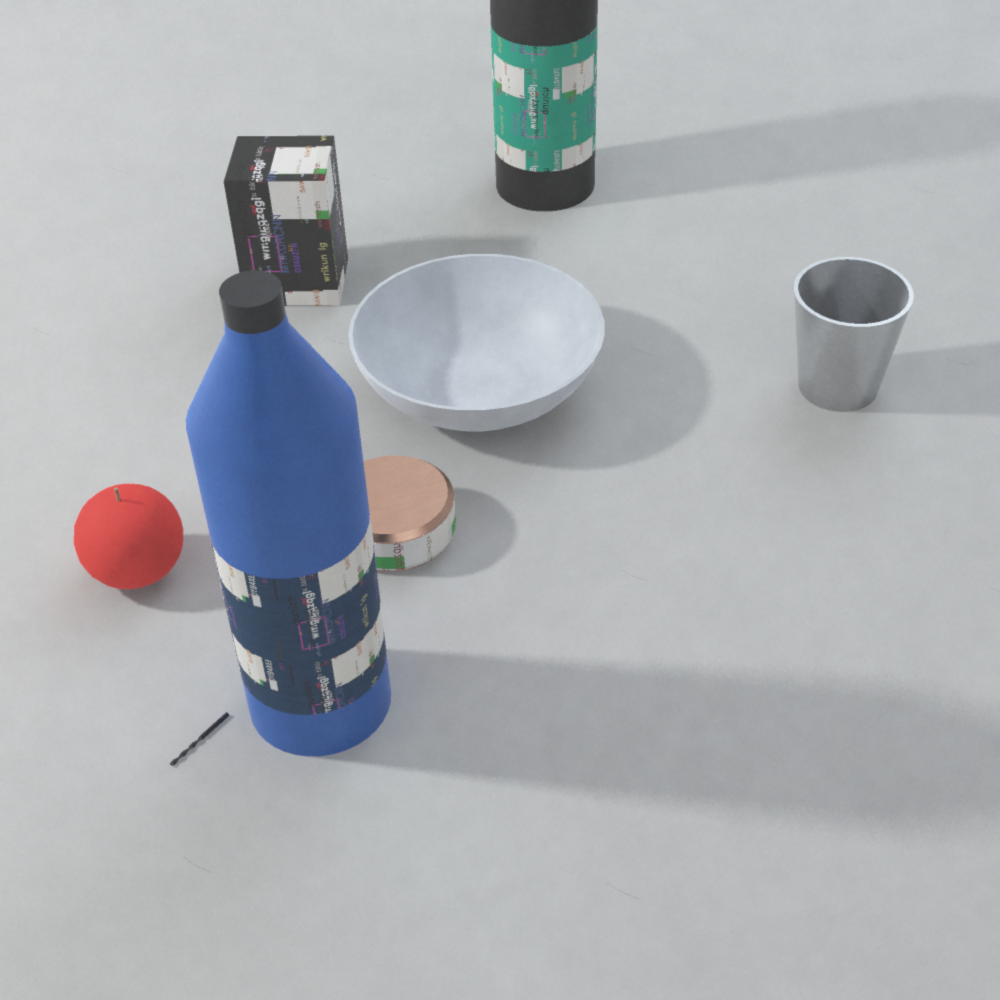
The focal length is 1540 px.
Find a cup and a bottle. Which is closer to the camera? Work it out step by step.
Cup: at (842, 349), depth: about 108.5 cm
Bottle: at (290, 527), depth: about 78.8 cm
Compare the depths: 78.8 < 108.5
Answer: bottle
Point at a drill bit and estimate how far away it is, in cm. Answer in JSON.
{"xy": [201, 737], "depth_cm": 93.0}
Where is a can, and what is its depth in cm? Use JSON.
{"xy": [408, 511], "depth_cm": 102.1}
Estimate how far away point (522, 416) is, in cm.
107.9
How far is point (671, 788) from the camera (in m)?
0.897
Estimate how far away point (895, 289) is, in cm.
111.2
